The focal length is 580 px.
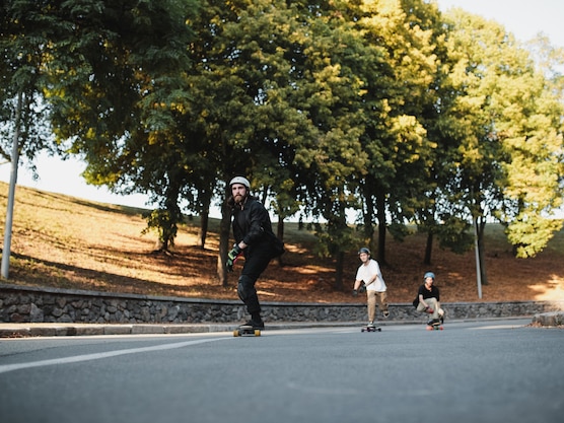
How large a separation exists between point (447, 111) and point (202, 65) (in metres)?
14.3

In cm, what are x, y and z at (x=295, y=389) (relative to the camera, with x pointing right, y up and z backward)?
(7, -90, -293)

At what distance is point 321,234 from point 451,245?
10.2 meters

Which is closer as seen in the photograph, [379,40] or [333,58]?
[333,58]

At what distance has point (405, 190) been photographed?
89.5 feet

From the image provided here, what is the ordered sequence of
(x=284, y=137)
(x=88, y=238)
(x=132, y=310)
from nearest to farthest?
1. (x=132, y=310)
2. (x=284, y=137)
3. (x=88, y=238)

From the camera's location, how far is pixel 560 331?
9.35 m

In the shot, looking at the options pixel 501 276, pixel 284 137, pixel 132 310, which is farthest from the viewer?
pixel 501 276

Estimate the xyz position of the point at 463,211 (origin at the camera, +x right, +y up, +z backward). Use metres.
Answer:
(9.90, 0.00, -31.50)

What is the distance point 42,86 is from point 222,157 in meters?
9.08

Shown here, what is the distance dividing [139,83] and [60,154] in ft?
15.1

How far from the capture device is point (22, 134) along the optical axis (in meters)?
16.1

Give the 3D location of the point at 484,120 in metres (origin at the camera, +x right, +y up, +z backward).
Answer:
(11.06, 4.99, -31.48)

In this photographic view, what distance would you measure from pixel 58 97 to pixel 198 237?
20109mm

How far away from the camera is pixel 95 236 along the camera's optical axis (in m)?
29.1

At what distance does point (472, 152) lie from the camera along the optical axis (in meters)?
29.1

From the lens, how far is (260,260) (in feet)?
31.1

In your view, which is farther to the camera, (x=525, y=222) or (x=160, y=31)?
(x=525, y=222)

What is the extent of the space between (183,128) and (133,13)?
20.0ft

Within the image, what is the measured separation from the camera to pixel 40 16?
1585 centimetres

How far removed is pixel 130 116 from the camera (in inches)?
779

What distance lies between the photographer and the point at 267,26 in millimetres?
21593
